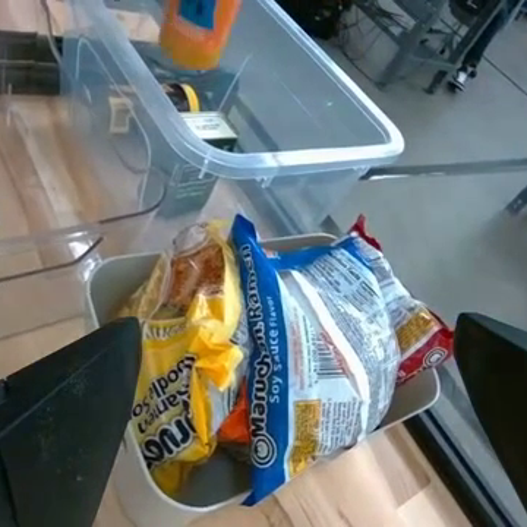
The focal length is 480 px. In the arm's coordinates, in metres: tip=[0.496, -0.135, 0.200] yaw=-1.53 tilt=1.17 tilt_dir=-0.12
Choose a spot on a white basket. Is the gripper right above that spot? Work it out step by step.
White basket: at (128, 286)
Going straight down, the gripper lands at: (186, 507)
Offset right in the picture: about -0.044 m
Offset up in the picture: about 0.112 m
Picture right, in the arm's axes = (cos(yaw), sin(yaw)) = (cos(-1.53), sin(-1.53)) = (0.041, -0.999)
Picture up, in the arm's axes = (-sin(yaw), cos(yaw)) = (0.999, 0.041)
Move = offset right * picture right + offset up * picture up = -0.044 * (0.041, -0.999) + 0.112 * (0.999, 0.041) = (0.110, 0.049) m
Target = tip + move = (0.496, -0.135) + (0.110, 0.049) = (0.606, -0.086) m
Distance to move = sqrt(0.110^2 + 0.049^2) = 0.120 m
Lined up (within 0.02 m)? 0.120 >= 0.02, so no
